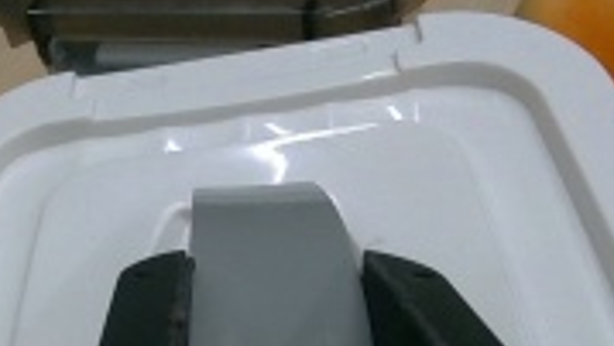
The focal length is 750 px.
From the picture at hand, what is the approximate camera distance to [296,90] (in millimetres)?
206

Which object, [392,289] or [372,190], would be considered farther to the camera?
[372,190]

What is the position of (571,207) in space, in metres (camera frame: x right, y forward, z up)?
(0.060, 0.182, -0.009)

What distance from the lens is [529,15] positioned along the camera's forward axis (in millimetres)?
324

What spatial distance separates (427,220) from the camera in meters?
0.180

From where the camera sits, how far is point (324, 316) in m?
0.098

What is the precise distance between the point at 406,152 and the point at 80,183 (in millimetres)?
87

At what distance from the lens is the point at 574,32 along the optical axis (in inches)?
11.90

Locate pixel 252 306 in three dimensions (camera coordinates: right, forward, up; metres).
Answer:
(-0.007, 0.097, -0.018)

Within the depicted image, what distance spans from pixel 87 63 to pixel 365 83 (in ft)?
0.347

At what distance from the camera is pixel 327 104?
0.208m

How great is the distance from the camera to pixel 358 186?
18.8 centimetres

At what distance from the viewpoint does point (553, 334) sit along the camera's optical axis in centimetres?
15.5

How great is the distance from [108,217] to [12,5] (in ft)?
0.345

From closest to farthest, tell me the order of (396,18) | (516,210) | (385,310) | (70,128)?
1. (385,310)
2. (516,210)
3. (70,128)
4. (396,18)

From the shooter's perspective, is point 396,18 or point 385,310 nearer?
point 385,310

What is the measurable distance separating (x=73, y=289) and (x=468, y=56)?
11.9 centimetres

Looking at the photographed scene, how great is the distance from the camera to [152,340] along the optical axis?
0.260 ft

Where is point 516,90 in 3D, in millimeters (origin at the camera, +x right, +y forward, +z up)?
(53, 204, 20)

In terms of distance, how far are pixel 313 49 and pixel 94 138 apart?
0.066 meters

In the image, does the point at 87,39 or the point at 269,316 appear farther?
the point at 87,39

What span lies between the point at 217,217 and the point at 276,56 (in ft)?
0.333

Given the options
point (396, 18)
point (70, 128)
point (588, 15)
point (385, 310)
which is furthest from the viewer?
point (588, 15)
